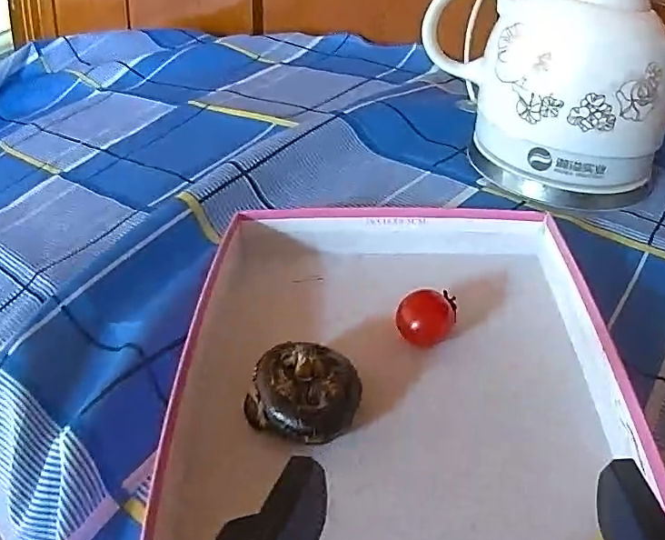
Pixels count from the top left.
For this image, is the camera closer to the spot at pixel (x=227, y=348) or not, when compared with the spot at pixel (x=531, y=62)?
Yes.
Along the viewing direction, how far away is the spot at pixel (x=148, y=206)? (Unit: meters) Just the number.
0.399
Depth check: which is nearer the camera, the spot at pixel (x=562, y=106) or the spot at pixel (x=656, y=362)?
spot at pixel (x=656, y=362)
Of the spot at pixel (x=97, y=3) and the spot at pixel (x=213, y=326), which sits deeper in the scene?
spot at pixel (x=97, y=3)
